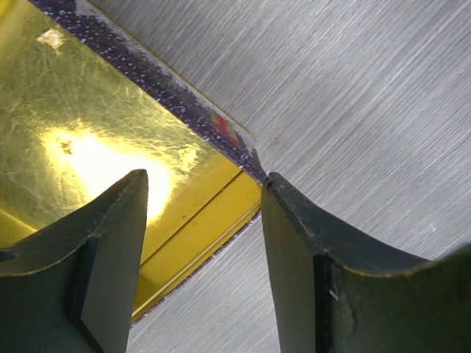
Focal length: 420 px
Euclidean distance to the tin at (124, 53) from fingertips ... 2.7 in.
